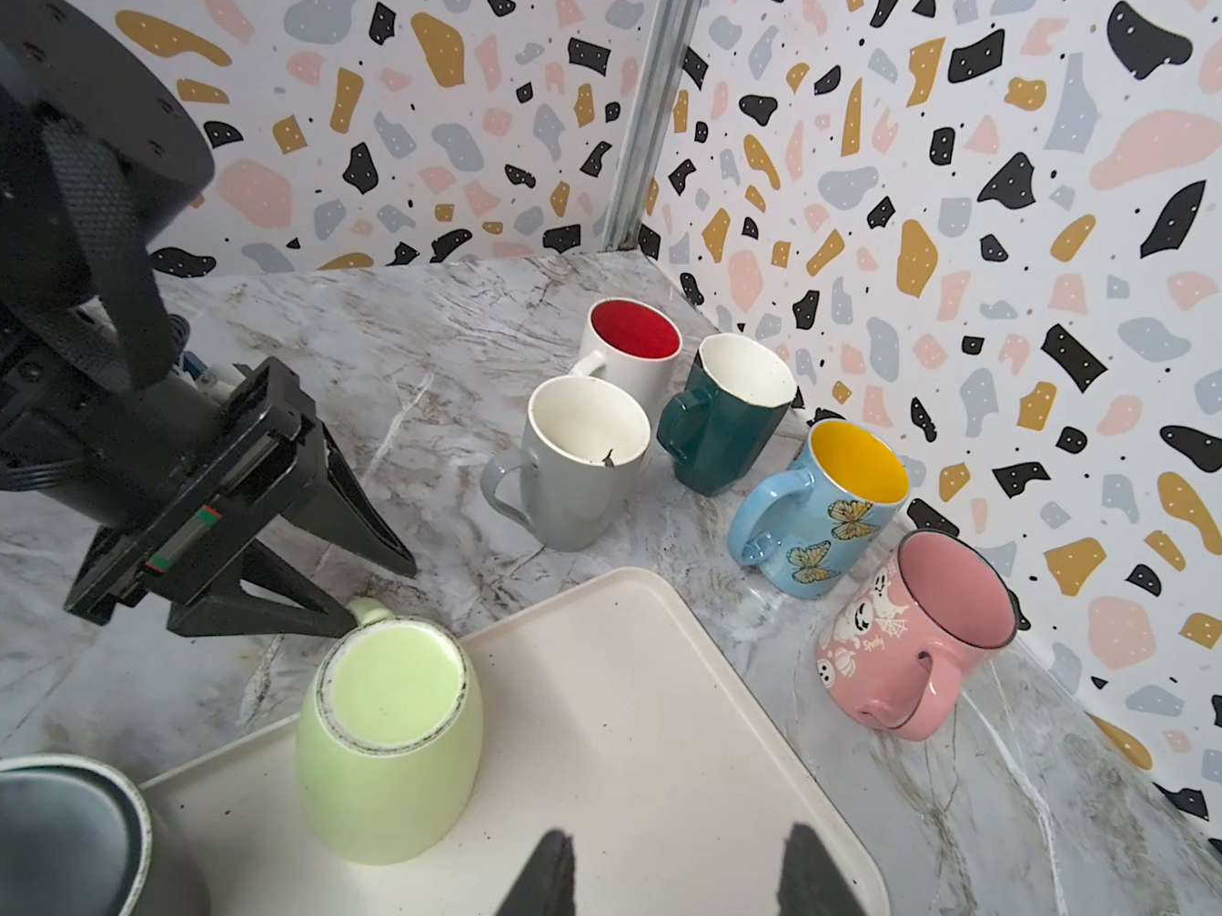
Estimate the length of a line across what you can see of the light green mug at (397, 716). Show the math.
Real span ≈ 11.0 cm
Edges: (349, 860), (430, 621)
Apparent span = √((430 − 349)² + (860 − 621)²) = 252 px
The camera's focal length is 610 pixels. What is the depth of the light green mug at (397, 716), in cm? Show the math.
Distance = focal length × real span / apparent span = 610 × 11.0 / 252 = 26.6 cm
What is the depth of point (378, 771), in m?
0.235
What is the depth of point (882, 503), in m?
0.425
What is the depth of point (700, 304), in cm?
77.9
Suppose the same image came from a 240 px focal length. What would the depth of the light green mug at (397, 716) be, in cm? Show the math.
Distance = focal length × real span / apparent span = 240 × 11.0 / 252 = 10.5 cm
